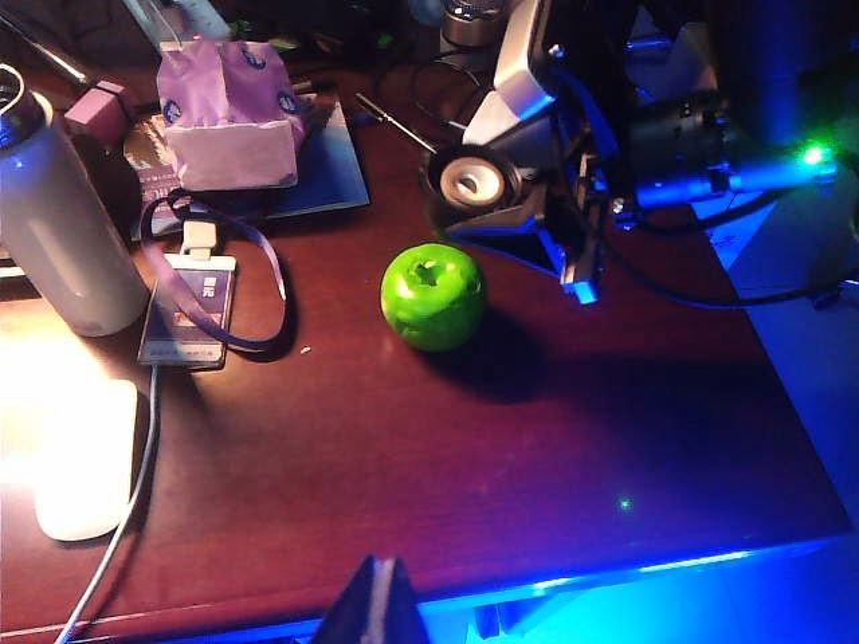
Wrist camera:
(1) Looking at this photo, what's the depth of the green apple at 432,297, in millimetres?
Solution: The camera is 436 millimetres from the green apple at 432,297.
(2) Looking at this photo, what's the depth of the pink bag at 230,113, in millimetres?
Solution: The camera is 489 millimetres from the pink bag at 230,113.
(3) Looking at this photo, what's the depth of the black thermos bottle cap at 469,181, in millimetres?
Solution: The camera is 388 millimetres from the black thermos bottle cap at 469,181.
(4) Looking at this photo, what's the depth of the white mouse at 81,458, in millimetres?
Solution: The camera is 409 millimetres from the white mouse at 81,458.
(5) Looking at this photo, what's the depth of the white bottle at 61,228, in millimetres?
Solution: The camera is 381 millimetres from the white bottle at 61,228.
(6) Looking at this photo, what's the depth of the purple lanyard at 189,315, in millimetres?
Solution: The camera is 480 millimetres from the purple lanyard at 189,315.
